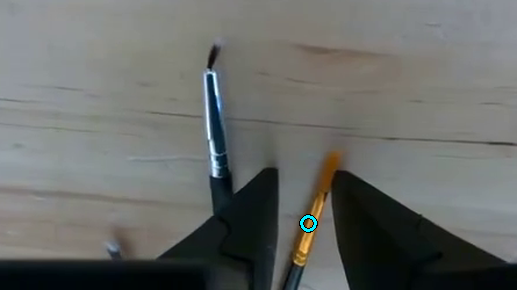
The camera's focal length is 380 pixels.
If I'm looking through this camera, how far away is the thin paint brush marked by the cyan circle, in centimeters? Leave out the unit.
12
